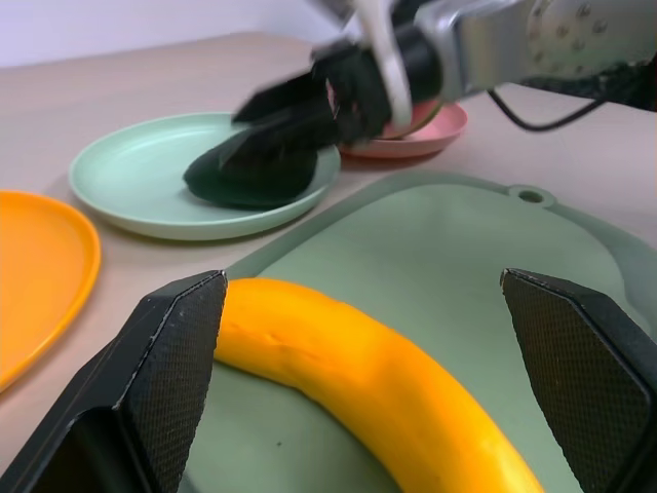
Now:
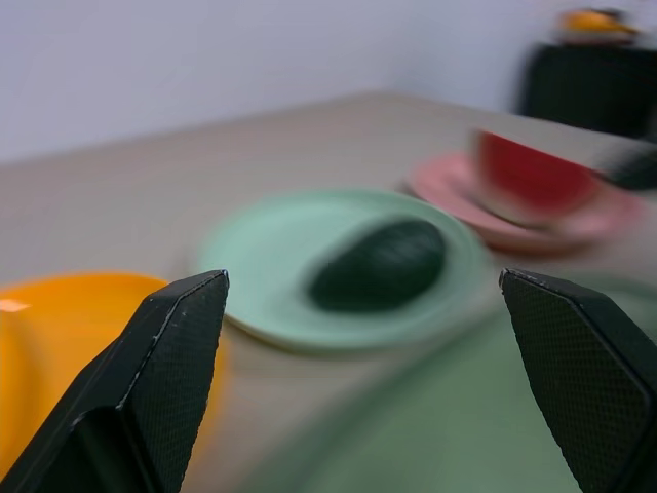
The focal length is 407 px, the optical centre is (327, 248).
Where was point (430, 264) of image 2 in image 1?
[300, 169]
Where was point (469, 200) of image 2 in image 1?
hidden
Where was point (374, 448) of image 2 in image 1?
hidden
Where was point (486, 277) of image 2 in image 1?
[350, 183]
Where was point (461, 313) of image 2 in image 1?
[329, 210]
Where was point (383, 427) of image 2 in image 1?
hidden
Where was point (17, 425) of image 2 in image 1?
out of view
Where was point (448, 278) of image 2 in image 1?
[318, 184]
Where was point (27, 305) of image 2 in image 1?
out of view
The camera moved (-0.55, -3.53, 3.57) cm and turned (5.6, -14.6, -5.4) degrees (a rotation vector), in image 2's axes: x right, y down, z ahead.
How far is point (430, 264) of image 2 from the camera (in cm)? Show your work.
Match in image 1: (300, 169)
Lens distortion: small
With the camera's turn undone = (300, 169) rotated by (-5.6, 14.6, 5.4) degrees = (410, 211)
Parallax in y = 211 - 264 = -53 px
Pixels from centre = 211 - 248 = -37 px
Depth = (focal length * move down - pixels from centre * move ahead) / parallax = (407 * (-3.53) - (-37) * 3.57) / (-53) = (-1436.71 - (-132.09)) / (-53) = -1304.62 / (-53) = 24.6 cm
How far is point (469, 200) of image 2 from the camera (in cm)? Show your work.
Match in image 1: hidden, so can't triangulate
Estimated depth ≈ 37.5 cm
